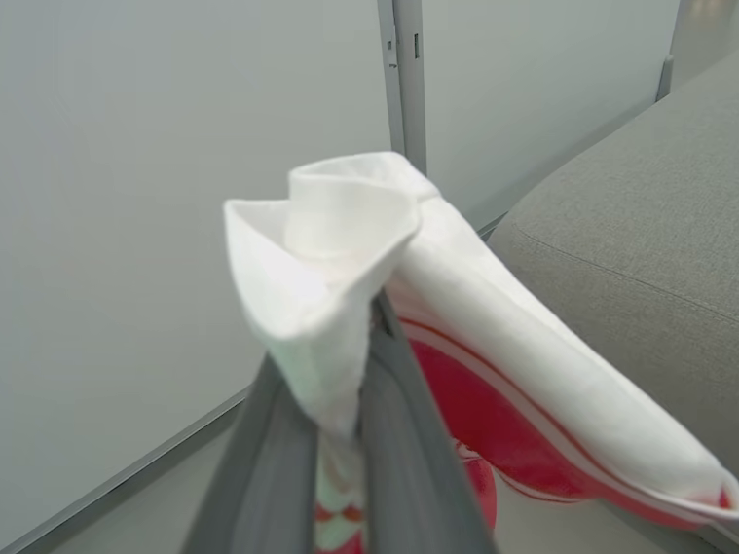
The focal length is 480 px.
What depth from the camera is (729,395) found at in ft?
1.431

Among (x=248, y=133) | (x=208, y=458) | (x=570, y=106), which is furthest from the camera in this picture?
(x=570, y=106)

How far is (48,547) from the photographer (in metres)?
0.651

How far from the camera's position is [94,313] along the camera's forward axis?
0.563 metres

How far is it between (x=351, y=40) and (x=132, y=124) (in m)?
0.323

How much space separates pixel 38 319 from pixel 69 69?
0.286 metres

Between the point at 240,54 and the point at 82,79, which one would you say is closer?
the point at 82,79

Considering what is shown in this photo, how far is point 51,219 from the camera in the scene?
49.1 cm

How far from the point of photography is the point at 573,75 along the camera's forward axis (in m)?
1.022

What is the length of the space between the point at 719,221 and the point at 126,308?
0.683 meters

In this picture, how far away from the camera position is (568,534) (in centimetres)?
62.4

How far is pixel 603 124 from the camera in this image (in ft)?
3.855

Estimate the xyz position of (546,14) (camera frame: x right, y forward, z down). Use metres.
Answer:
(0.326, 0.883, -0.484)

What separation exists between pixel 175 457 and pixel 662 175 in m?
0.813

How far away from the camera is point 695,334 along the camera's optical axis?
452 millimetres

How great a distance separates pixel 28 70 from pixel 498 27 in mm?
721

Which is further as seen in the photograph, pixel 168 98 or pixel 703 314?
pixel 168 98

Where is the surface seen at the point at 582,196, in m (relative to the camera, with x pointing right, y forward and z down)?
(0.256, 0.588, -0.098)

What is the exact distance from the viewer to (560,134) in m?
1.081

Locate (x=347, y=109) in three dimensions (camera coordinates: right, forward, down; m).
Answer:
(-0.032, 0.699, -0.249)

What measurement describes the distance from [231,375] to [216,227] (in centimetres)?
25.6

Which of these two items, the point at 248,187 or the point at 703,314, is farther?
the point at 248,187

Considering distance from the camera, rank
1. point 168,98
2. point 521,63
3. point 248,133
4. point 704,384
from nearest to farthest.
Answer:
1. point 704,384
2. point 168,98
3. point 248,133
4. point 521,63
